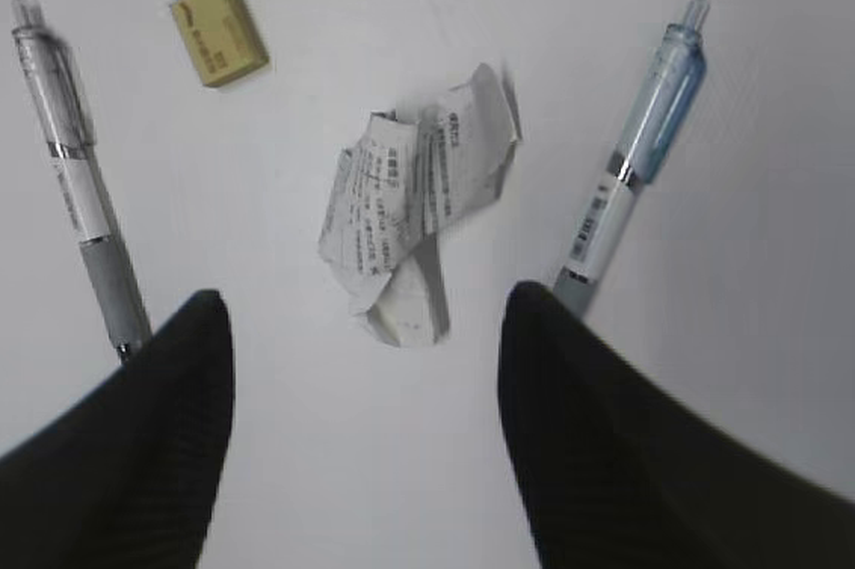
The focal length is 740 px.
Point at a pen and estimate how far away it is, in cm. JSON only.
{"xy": [679, 65], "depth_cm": 22.2}
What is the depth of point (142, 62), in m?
0.267
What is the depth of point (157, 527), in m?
0.084
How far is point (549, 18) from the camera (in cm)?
23.7
